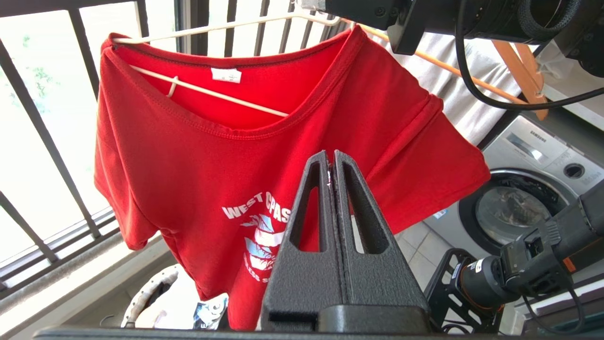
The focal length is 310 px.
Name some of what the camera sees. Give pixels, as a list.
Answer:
- washing machine (519, 198)
- garment (188, 165)

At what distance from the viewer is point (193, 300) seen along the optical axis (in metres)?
0.95
